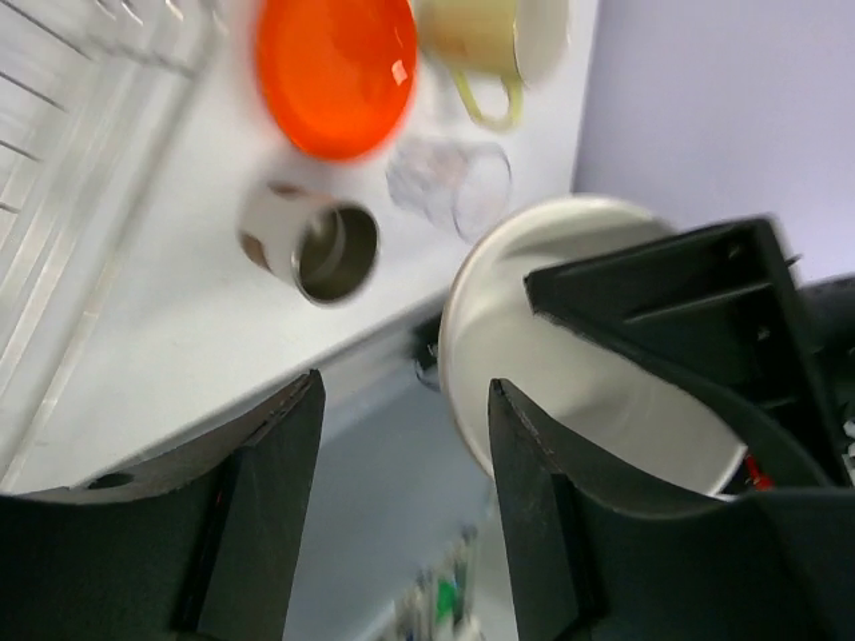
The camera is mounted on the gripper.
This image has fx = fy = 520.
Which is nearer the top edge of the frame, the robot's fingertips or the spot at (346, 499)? the robot's fingertips
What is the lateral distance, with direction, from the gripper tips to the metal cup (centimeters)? left 7.6 centimeters
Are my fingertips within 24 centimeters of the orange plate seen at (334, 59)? no
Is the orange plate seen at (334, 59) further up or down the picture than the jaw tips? up
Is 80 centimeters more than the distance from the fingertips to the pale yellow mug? yes
